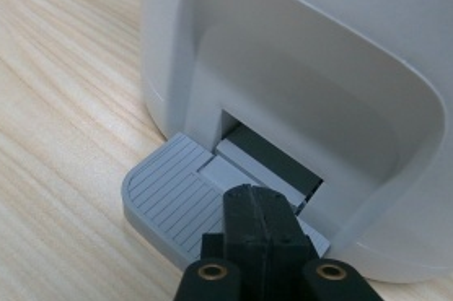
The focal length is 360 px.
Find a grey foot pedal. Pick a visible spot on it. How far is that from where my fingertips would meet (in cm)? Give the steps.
Where the fingertips would meet: pixel (247, 214), depth ≈ 11.2 cm
Grey foot pedal: pixel (175, 186), depth ≈ 12.0 cm
Forward = object depth - fingertip depth = 12.0 - 11.2 = 0.8 cm
Right of the fingertips ≈ -2.4 cm
Down from the fingertips ≈ -0.9 cm
Total distance = √(forward² + right² + down²) = √(0.8² + (-2.4)² + (-0.9)²) = 2.7 cm
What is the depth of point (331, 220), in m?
0.114
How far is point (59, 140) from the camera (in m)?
0.137
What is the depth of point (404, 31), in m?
0.064
